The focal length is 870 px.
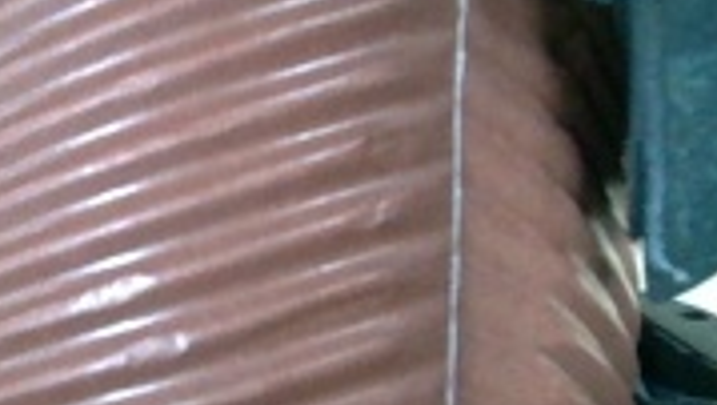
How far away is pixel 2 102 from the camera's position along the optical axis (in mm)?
53

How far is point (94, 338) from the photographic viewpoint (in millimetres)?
51

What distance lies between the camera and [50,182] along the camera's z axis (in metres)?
0.052

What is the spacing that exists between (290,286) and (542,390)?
0.063 ft

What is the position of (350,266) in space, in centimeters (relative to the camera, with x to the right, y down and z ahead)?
(-0.1, 0.4, 5.3)

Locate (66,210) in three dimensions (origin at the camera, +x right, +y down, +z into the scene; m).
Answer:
(-0.018, 0.000, 0.052)

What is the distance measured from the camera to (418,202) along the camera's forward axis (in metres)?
0.055

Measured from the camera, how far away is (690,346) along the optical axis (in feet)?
0.258

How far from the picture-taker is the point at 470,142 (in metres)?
0.058

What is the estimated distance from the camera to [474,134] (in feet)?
0.190

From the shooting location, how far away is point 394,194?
5.5 cm

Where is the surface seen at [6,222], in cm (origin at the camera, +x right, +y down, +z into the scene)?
(-2.2, 0.1, 5.3)

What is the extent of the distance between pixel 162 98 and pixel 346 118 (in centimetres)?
1.1

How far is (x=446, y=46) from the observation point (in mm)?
56

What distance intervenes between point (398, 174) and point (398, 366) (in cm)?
1.2

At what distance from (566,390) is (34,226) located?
0.037 metres
